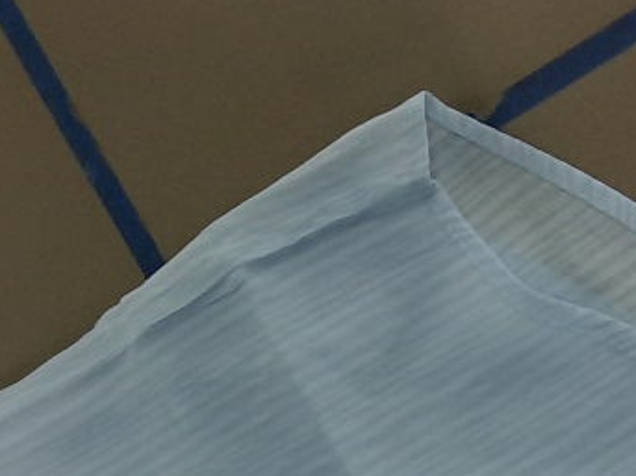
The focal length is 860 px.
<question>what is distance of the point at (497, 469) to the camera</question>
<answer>About 27.2 centimetres</answer>
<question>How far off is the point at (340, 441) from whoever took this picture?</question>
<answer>About 28.7 centimetres</answer>
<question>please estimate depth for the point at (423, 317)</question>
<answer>About 28.0 centimetres</answer>
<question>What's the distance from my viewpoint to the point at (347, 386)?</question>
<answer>About 28.6 centimetres</answer>
